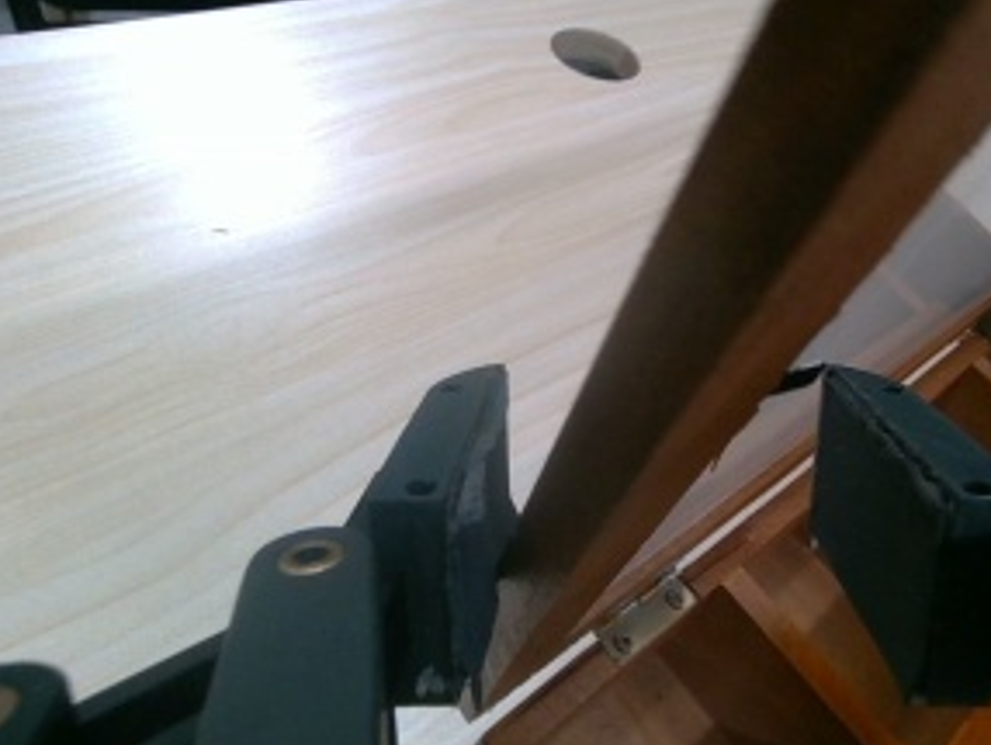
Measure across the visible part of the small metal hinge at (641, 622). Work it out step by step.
Physical size ≈ 2.3 cm
Edge pixels: (605, 651), (687, 586)
Size in the image = √((687 - 605)² + (651 - 586)²) = 105 px
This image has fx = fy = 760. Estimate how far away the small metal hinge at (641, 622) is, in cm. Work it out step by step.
Depth = focal length · physical size / size in the image = 760 · 2.3 / 105 = 16.6 cm
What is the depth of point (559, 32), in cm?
40.8
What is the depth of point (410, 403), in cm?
24.0
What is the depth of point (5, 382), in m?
0.21
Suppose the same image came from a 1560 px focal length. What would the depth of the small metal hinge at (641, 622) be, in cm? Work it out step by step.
Depth = focal length · physical size / size in the image = 1560 · 2.3 / 105 = 34.2 cm
